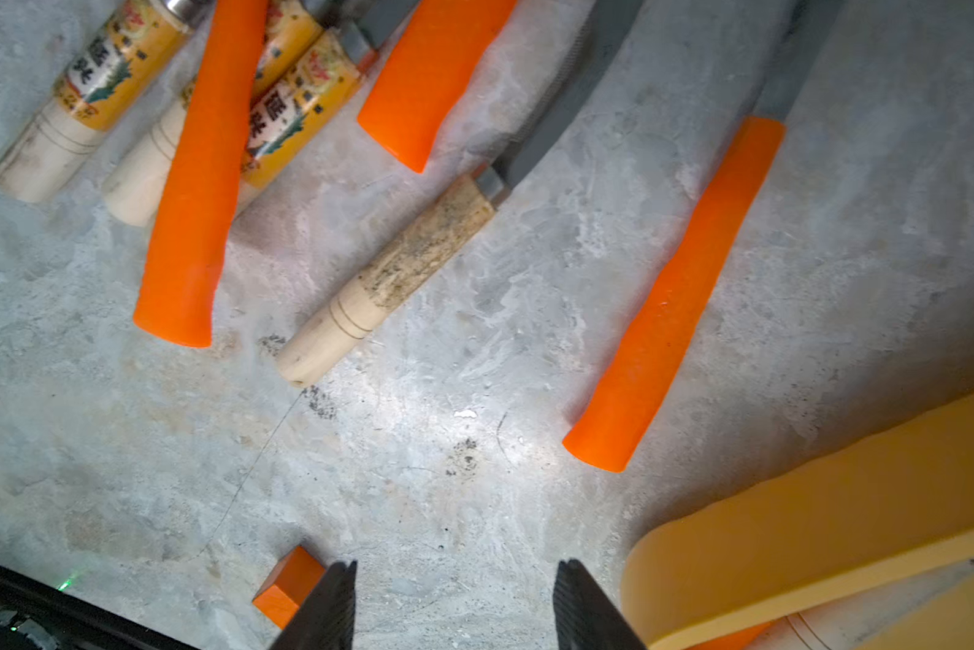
Prompt: The lone orange sickle at pixel (670, 290) — how far ahead of the fingertips along the approach axis? [mm] A rough figure will do.
Response: The forward offset of the lone orange sickle at pixel (670, 290) from the gripper's fingertips along the approach axis is 96 mm.

Prompt: how to center the jaws on the lone orange sickle at pixel (670, 290)? left or right, up or down, how much
[mm] A rough figure will do.
Response: The in-plane displacement between the gripper axis and the lone orange sickle at pixel (670, 290) amounts to 88 mm to the right and 33 mm up.

